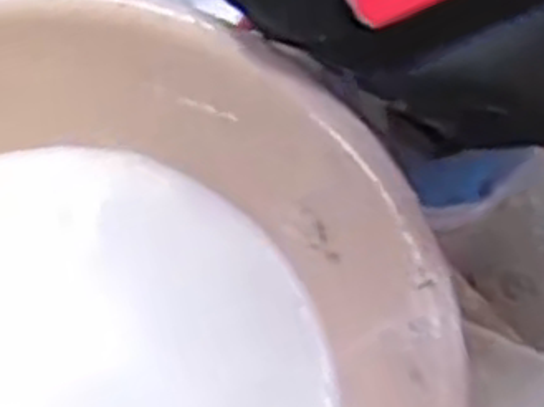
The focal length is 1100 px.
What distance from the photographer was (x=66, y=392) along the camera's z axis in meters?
0.50

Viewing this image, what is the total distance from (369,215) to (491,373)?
11.9 cm

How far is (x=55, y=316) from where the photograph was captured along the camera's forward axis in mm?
505

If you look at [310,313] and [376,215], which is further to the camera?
[310,313]

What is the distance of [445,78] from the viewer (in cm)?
35.9

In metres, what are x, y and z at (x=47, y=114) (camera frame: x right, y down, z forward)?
(-0.103, -0.041, 0.501)

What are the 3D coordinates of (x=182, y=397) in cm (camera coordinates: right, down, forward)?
(-4.1, 8.9, 49.9)

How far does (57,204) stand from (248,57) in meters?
0.13

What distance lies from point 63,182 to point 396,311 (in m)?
0.17

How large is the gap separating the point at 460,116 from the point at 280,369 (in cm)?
16.8

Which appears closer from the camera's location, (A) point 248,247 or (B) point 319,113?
(B) point 319,113

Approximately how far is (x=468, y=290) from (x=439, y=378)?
0.484 feet

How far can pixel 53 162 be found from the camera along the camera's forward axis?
19.91 inches

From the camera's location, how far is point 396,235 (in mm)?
422

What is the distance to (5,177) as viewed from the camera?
0.51 meters

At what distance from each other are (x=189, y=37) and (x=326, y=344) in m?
0.15

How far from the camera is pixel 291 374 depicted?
48.7cm

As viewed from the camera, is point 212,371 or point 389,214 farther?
point 212,371

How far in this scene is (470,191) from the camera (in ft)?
1.55

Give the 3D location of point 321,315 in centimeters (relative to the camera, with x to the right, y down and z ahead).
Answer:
(2.1, 4.9, 48.1)

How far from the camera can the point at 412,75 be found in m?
0.36
